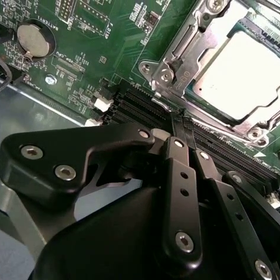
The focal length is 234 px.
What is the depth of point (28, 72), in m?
0.16
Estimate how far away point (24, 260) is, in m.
0.11
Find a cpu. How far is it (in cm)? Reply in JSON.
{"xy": [248, 66], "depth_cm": 12.4}
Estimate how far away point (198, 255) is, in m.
0.06
